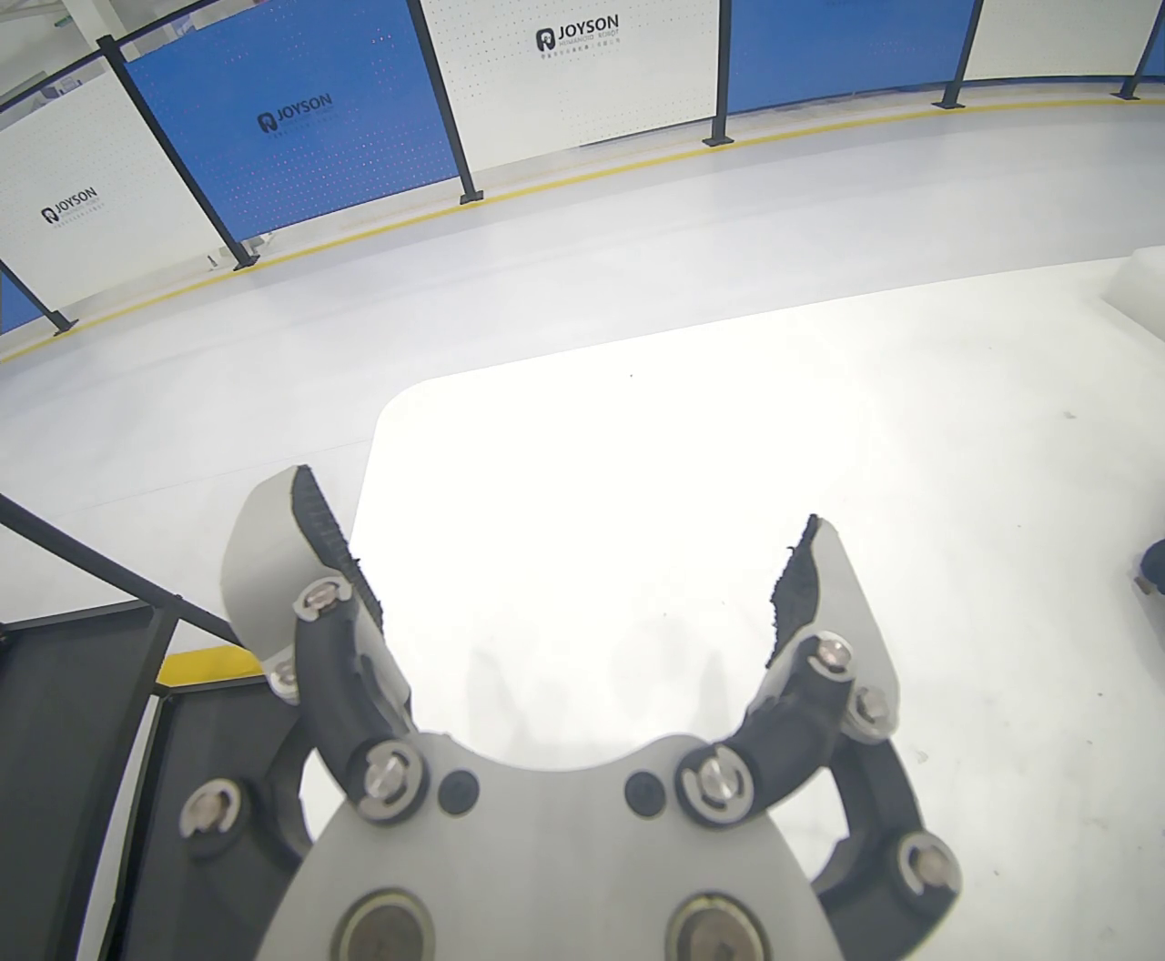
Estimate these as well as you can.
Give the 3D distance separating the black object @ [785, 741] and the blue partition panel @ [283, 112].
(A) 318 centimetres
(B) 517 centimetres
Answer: A
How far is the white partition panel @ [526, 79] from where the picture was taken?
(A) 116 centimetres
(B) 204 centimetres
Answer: B
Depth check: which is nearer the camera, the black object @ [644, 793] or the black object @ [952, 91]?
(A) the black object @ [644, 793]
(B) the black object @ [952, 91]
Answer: A
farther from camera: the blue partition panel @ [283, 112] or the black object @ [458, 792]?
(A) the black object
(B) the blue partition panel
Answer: B
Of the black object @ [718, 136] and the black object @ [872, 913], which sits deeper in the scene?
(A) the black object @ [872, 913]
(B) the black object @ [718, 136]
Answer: B
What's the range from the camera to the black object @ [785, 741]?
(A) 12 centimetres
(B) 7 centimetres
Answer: B
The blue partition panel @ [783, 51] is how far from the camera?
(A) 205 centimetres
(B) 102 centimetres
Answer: A
